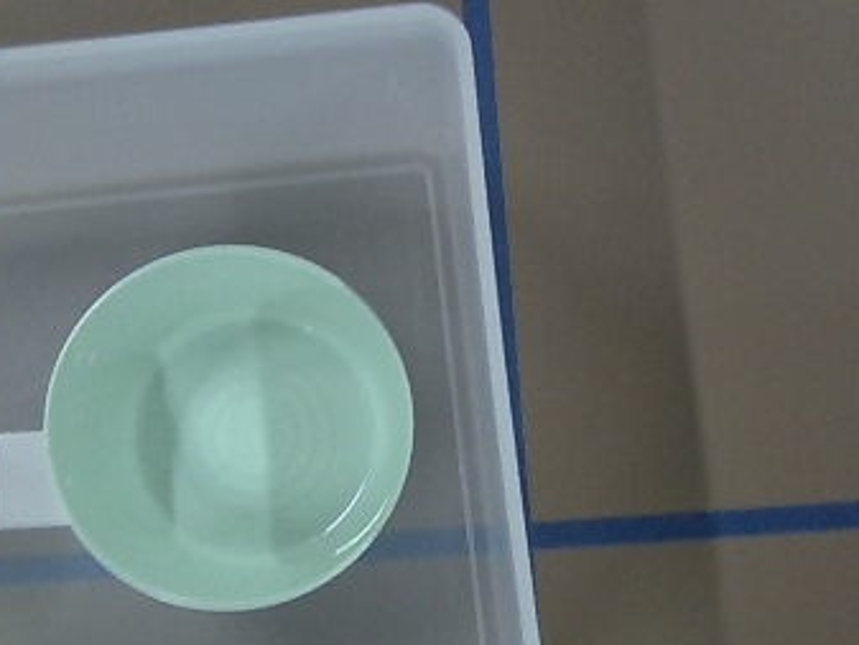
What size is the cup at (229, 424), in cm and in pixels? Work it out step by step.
Actual size ≈ 12.0 cm
Edges: (229, 246), (229, 610)
Size in pixels = 610 − 246 = 364 px
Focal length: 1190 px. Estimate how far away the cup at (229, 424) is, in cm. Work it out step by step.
Depth = focal length × actual size ÷ size in pixels = 1190 × 12.0 ÷ 364 = 39.2 cm
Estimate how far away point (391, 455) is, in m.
0.412
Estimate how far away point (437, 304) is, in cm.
43.5
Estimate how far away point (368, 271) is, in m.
0.437
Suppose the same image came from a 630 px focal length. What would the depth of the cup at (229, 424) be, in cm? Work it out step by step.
Depth = focal length × actual size ÷ size in pixels = 630 × 12.0 ÷ 364 = 20.8 cm
